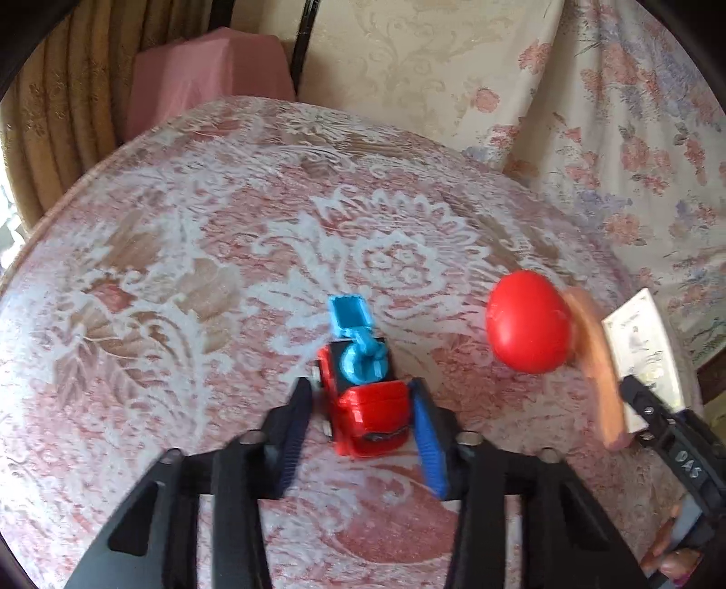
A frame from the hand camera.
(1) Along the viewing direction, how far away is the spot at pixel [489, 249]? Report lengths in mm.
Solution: It's about 226 millimetres away.
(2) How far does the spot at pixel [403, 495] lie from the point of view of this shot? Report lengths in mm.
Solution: That's 109 millimetres.
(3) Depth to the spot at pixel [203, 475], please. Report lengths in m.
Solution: 0.064 metres from the camera.
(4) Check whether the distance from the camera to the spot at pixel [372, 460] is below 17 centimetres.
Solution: Yes.
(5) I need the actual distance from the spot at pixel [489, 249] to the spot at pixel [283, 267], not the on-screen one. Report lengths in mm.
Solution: About 176 millimetres.
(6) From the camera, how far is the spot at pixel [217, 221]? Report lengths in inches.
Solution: 6.7 inches or so.
